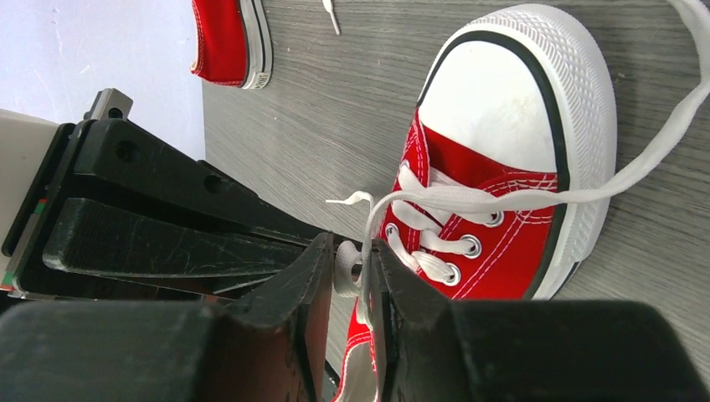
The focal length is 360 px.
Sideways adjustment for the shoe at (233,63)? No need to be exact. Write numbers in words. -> left: eleven centimetres
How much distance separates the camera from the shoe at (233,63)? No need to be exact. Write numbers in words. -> thirty-four centimetres
